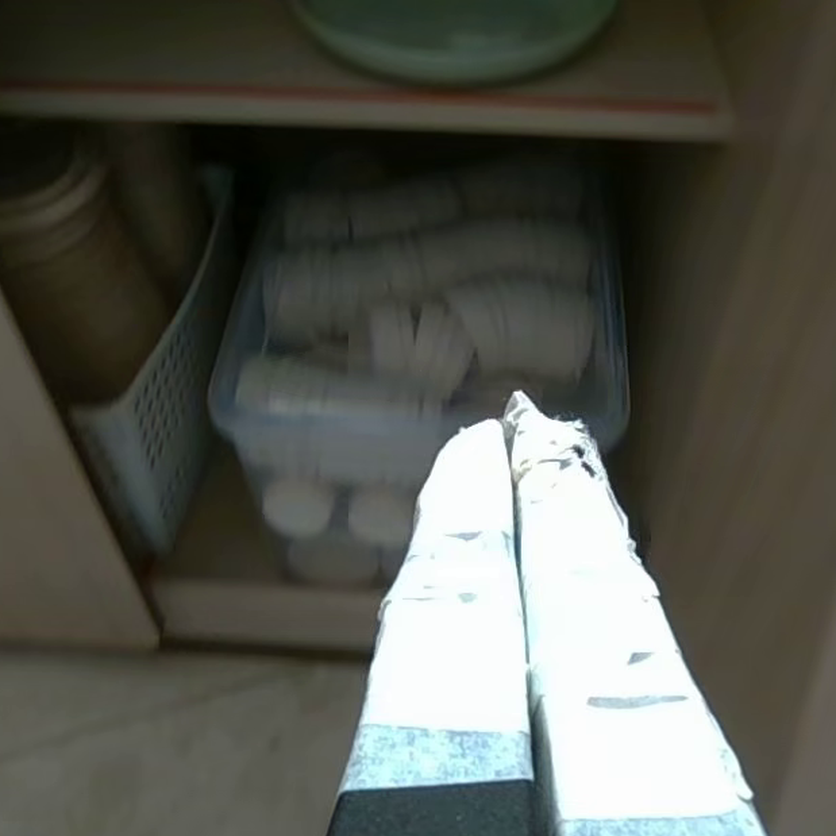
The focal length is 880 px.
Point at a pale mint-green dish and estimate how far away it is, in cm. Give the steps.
Location: (431, 42)
Edges: (322, 43), (585, 43)
Size in the image = 585 - 322 = 263 px
Actual size ≈ 15.3 cm
Depth = focal length × actual size / size in the image = 880 × 15.3 / 263 = 51.2 cm
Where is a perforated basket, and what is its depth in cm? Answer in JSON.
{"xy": [143, 436], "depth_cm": 70.3}
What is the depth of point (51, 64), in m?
0.534
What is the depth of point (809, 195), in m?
0.366
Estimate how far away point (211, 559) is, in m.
0.783
